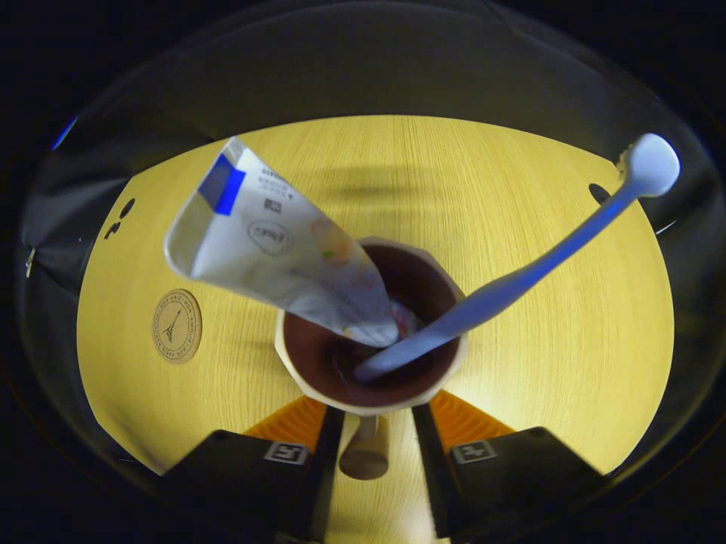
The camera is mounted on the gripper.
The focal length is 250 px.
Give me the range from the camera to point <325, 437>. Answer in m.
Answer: Roughly 0.074 m from the viewpoint.
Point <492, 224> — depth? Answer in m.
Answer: I'd say 0.204 m.
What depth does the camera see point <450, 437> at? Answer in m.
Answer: 0.070 m or so.
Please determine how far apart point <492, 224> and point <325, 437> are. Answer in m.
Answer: I'd say 0.228 m.
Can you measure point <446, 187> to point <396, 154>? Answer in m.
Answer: 0.078 m
